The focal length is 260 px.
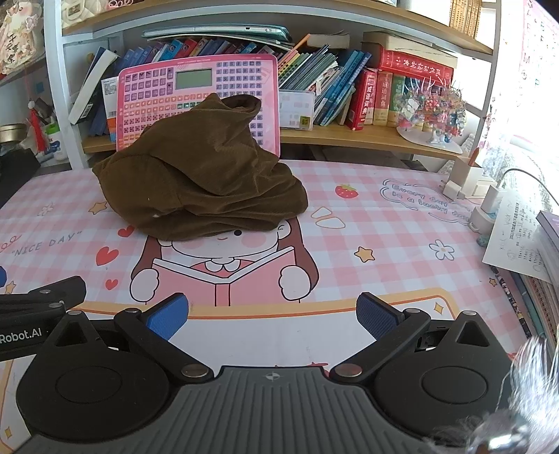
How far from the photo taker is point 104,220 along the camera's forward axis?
331 mm

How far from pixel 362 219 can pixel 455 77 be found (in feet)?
1.61

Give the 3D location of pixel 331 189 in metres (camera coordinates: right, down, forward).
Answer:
(0.097, -0.069, 0.403)

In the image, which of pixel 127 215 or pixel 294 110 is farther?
pixel 294 110

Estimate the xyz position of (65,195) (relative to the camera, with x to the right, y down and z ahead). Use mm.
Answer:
(-393, -72, 383)

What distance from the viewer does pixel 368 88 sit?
1.487 feet

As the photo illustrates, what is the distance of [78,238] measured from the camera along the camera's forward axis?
11.76 inches

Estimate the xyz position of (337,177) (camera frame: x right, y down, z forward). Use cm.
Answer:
(11.6, -9.5, 43.3)

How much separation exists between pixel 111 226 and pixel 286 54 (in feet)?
1.44

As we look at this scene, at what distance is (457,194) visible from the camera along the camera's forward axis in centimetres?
39.6

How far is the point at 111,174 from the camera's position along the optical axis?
26.6 cm

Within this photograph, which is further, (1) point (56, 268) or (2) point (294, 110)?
(2) point (294, 110)

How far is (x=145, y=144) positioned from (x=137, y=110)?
23.6 centimetres

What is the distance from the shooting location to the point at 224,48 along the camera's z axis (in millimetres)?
408

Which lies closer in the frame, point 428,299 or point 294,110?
point 428,299

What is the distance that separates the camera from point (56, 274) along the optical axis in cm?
24.8

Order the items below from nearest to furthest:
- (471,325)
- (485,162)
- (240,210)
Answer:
(471,325) → (240,210) → (485,162)

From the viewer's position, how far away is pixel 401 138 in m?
0.52

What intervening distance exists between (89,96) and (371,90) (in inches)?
22.80

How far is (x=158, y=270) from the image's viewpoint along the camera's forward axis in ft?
0.88

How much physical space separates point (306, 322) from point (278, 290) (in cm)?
4.4

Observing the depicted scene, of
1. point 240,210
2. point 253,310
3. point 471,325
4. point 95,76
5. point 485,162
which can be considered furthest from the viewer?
point 485,162

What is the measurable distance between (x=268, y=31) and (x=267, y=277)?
39.4 cm
